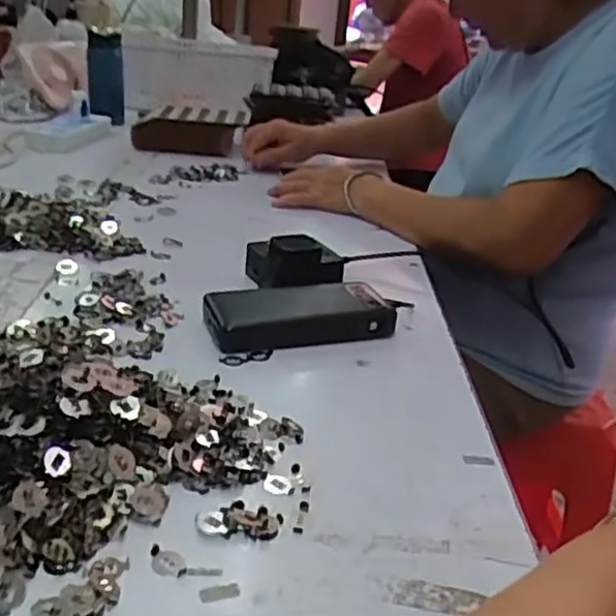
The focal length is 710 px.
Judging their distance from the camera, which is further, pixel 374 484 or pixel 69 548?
pixel 374 484

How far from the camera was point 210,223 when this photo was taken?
2.835 ft

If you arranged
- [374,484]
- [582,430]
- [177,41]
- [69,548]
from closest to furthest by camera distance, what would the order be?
[69,548], [374,484], [582,430], [177,41]

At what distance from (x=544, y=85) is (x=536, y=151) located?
0.361 ft

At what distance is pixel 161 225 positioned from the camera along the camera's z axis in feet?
2.70

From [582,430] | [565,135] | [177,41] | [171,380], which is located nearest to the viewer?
[171,380]

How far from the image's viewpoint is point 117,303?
24.34 inches

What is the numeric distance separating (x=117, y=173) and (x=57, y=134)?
18.9 cm

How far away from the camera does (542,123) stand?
0.78 m

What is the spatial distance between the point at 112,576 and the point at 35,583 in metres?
0.04

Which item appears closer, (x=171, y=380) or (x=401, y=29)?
(x=171, y=380)

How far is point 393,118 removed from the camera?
1191mm

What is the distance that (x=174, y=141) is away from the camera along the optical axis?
119.5 cm

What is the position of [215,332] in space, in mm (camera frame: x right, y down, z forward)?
(-74, 19, 567)

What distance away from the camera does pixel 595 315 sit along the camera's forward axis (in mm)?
930

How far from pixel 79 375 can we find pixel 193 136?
840 mm

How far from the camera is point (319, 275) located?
675mm

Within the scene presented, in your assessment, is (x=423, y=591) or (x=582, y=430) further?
(x=582, y=430)

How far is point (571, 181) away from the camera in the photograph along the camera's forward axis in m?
0.74

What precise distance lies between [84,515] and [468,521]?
0.708ft

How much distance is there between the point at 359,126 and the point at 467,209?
18.82 inches

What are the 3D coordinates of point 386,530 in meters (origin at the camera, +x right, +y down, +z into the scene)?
(0.044, 0.125, 0.399)

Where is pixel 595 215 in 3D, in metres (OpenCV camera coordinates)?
(0.309, -0.099, 0.770)
